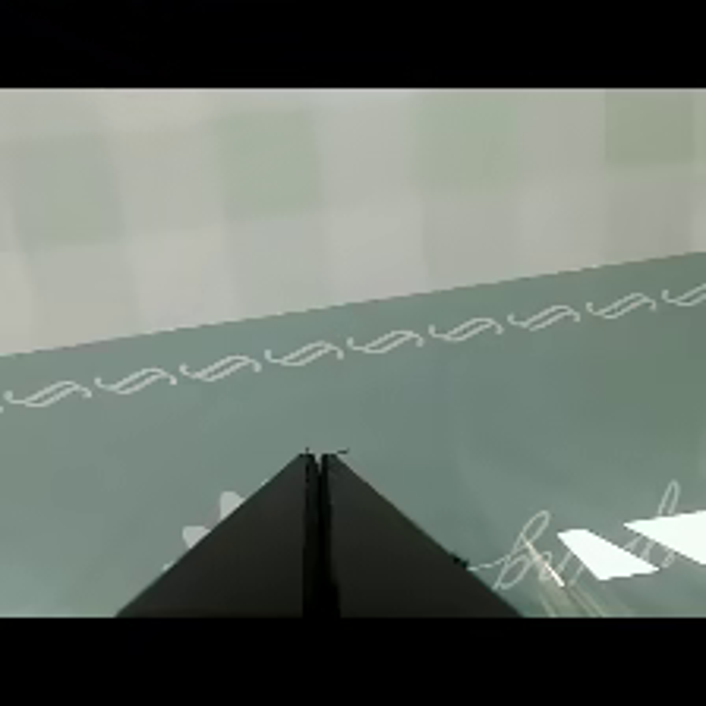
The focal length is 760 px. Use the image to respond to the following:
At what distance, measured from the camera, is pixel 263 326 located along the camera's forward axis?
308mm

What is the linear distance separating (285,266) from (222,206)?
3.4cm

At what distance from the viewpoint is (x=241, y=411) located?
12.44 inches

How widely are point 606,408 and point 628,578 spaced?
0.293ft

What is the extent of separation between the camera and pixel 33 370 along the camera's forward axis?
0.298m

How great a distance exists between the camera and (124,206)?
0.286 meters

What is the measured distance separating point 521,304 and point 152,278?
0.500 feet

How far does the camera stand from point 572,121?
0.997 ft

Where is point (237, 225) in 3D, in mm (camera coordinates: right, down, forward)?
(-35, -54, 294)

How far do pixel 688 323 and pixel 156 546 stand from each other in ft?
0.827

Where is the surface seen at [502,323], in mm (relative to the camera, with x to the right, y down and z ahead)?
(74, -18, 322)

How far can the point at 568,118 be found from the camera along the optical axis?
11.94 inches

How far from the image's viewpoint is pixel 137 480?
316 millimetres

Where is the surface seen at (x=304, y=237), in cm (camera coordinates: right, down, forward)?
(-1.0, -5.0, 30.0)

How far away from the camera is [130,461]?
314mm

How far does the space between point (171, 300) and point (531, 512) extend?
187mm

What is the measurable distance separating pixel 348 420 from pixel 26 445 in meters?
0.132

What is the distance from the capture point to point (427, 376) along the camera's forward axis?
12.73 inches
